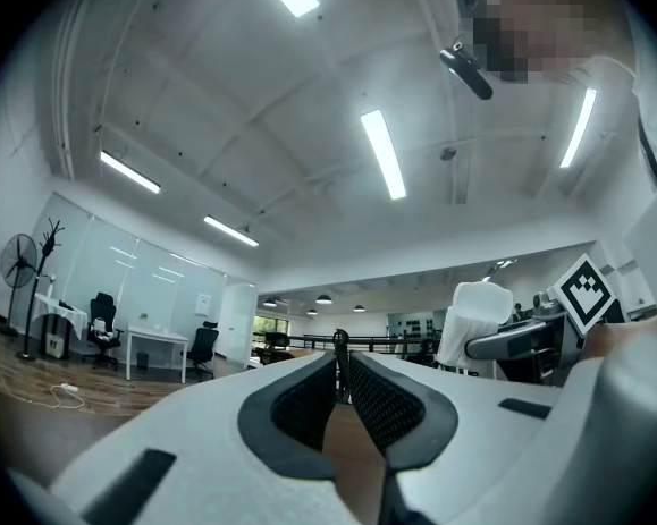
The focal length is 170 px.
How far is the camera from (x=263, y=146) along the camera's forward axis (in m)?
2.25

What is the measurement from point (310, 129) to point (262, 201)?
1925 millimetres

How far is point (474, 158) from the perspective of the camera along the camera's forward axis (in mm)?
1931

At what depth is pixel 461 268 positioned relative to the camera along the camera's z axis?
2353 millimetres

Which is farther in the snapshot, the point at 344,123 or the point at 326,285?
the point at 326,285

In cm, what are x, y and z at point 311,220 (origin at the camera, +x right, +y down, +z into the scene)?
(-41.6, -102.3, 409.3)

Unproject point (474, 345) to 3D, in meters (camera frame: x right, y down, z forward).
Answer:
(0.171, 0.097, 0.149)

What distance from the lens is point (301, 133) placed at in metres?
2.20

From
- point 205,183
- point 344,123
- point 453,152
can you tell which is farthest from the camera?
point 205,183

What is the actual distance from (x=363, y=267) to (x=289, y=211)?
2096mm

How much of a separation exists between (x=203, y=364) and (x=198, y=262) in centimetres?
223.6

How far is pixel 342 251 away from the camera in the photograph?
11.818ft

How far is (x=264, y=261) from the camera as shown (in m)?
5.00

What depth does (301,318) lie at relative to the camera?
537.2cm

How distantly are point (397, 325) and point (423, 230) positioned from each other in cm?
285.4

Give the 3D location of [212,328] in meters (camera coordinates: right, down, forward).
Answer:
(-2.526, 1.411, 3.206)

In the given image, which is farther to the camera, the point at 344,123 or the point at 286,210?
the point at 286,210

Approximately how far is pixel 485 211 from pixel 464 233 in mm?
637

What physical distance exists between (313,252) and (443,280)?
141.85 inches

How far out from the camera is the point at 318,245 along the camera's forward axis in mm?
4026

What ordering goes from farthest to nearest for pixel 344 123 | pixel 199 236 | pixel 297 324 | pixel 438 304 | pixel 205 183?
1. pixel 297 324
2. pixel 438 304
3. pixel 199 236
4. pixel 205 183
5. pixel 344 123

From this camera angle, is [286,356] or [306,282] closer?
[286,356]

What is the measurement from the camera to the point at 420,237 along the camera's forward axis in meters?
2.83
